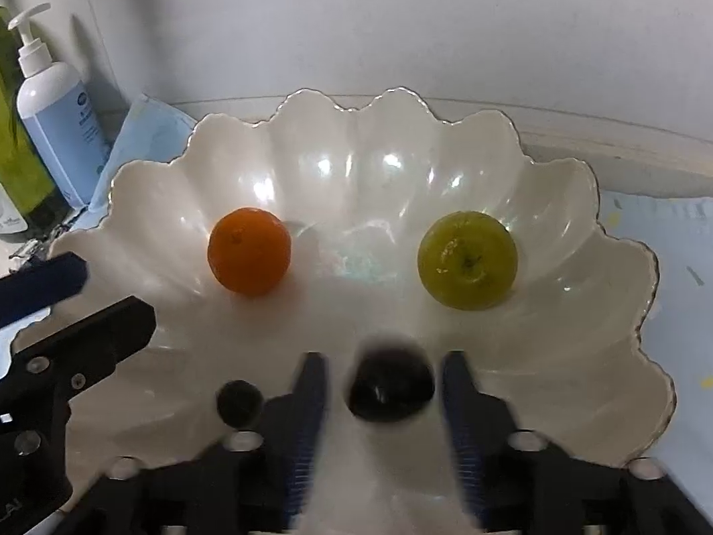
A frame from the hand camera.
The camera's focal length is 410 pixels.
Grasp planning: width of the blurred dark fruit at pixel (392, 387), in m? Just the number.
0.023

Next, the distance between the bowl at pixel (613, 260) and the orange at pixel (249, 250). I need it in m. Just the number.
0.171

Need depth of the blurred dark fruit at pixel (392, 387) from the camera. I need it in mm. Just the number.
105

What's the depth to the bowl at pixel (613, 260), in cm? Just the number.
15.8

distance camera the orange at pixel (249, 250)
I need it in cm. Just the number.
20.0

